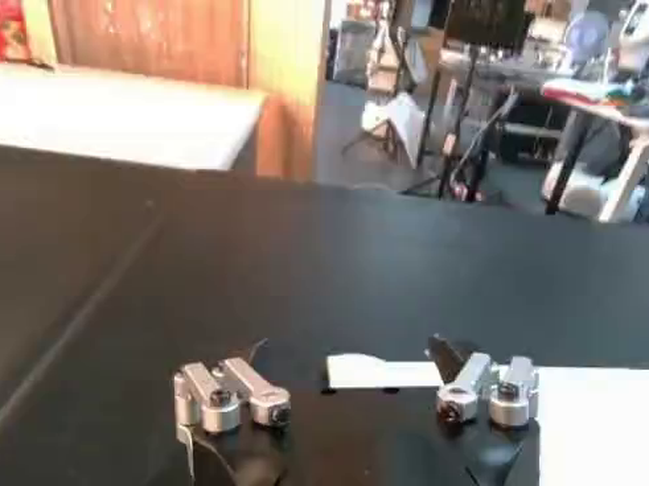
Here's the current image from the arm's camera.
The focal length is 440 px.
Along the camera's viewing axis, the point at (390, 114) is 3.45 metres out.
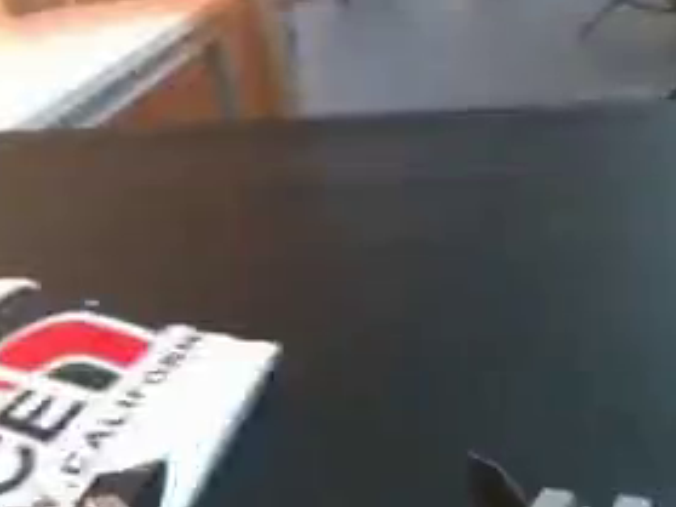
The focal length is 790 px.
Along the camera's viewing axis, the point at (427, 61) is 3.51 metres out.
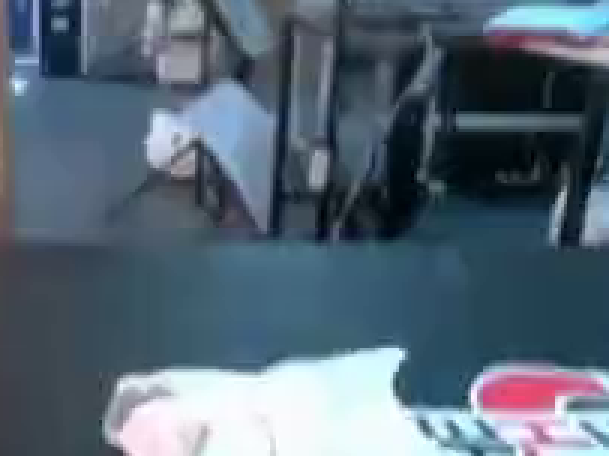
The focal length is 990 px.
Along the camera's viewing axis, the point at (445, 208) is 4.03 metres out.
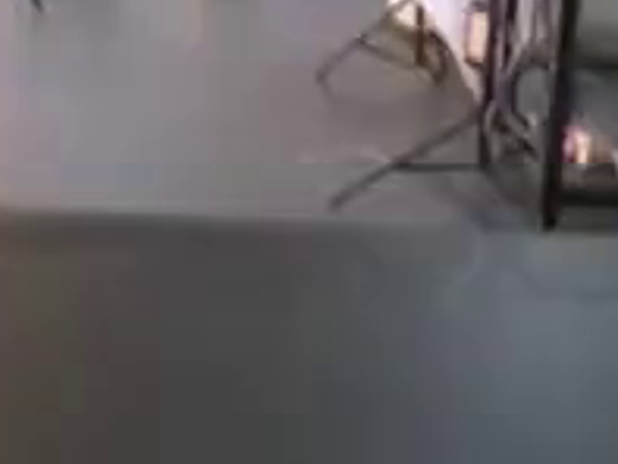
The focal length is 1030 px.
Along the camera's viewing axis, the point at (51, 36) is 4.18 metres out.
